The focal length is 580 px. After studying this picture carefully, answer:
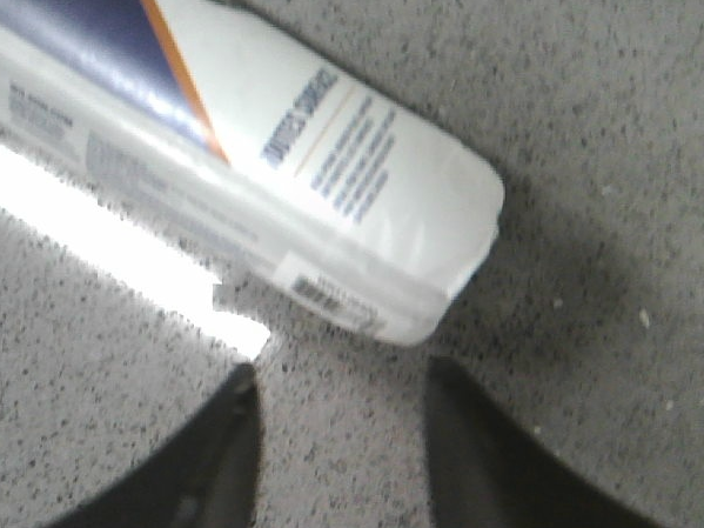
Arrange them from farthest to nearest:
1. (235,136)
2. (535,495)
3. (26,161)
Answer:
(26,161) > (235,136) > (535,495)

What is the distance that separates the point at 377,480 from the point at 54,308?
14.8cm

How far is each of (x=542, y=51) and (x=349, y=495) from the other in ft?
0.65

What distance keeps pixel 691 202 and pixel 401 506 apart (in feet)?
0.58

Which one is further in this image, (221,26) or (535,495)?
(221,26)

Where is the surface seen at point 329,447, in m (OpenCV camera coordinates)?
(-0.009, 0.076, 0.243)

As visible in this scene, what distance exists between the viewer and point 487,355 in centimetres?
24.5

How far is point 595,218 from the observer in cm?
24.3

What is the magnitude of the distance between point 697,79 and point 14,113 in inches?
10.08

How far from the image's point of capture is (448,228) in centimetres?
16.8

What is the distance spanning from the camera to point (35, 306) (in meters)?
0.23

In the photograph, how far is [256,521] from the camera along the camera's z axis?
243 millimetres

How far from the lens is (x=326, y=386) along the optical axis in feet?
0.79

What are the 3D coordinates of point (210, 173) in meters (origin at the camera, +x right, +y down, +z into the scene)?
(-0.041, -0.026, 0.167)

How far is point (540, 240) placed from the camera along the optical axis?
0.795 feet

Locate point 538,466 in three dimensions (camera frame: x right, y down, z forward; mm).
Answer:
(24, 26, 77)

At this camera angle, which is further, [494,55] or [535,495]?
[494,55]

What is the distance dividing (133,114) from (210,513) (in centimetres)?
12.2

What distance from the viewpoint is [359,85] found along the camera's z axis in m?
0.17

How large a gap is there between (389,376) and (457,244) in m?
0.09

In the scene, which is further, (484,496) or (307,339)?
(307,339)

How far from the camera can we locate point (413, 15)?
23.0 centimetres

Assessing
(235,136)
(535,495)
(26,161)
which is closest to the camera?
(535,495)
